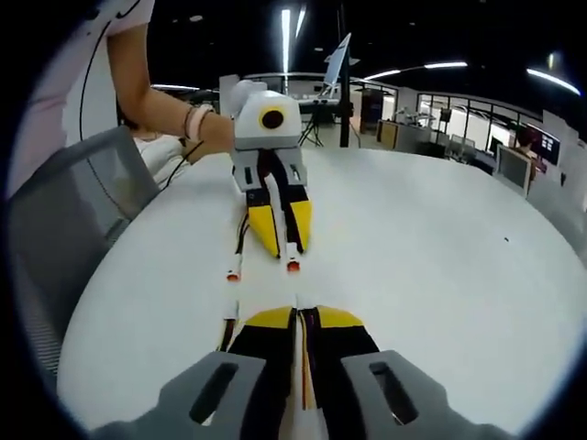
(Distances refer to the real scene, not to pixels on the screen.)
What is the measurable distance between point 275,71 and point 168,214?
6.169 metres

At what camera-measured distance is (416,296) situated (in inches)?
5.06

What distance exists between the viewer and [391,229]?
206 millimetres

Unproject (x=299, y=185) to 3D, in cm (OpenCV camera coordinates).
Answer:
(-0.1, -3.9, 19.8)

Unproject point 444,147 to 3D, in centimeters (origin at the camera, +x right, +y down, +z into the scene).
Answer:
(340.5, -180.0, 340.3)

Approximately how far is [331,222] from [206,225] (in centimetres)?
14.6

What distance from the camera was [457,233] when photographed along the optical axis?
19.7 centimetres

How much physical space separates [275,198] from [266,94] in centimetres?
14.1

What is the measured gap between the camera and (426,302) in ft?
0.402

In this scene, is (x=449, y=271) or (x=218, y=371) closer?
(x=218, y=371)

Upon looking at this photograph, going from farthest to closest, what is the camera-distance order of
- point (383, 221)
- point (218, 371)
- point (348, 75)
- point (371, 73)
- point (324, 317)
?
point (371, 73) > point (348, 75) > point (383, 221) > point (324, 317) > point (218, 371)

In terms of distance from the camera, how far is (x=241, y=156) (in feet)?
0.665

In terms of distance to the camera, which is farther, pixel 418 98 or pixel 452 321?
pixel 418 98

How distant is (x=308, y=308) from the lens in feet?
0.417

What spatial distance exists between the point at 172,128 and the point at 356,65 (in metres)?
5.779

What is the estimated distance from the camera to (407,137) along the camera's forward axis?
146.49 inches

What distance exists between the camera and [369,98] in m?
4.474
